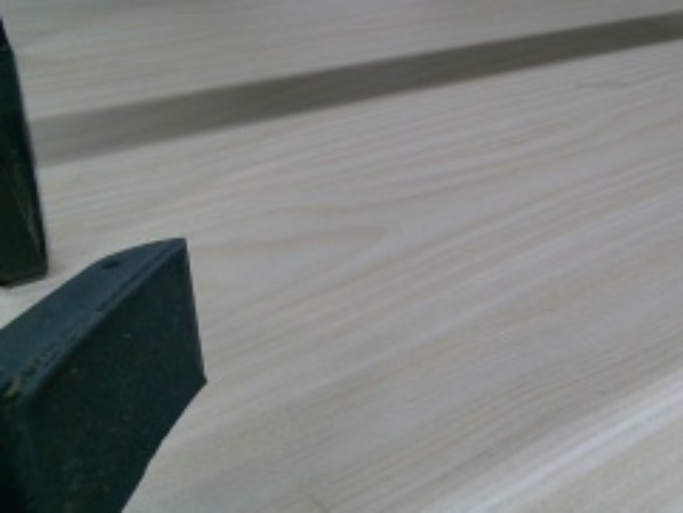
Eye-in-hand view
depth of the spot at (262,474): 14.4cm
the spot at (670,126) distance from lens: 26.5cm
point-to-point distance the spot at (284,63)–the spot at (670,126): 19.6cm
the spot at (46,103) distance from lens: 29.6cm
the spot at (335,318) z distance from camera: 18.1cm
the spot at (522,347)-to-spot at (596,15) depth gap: 21.8cm
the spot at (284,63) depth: 32.7cm
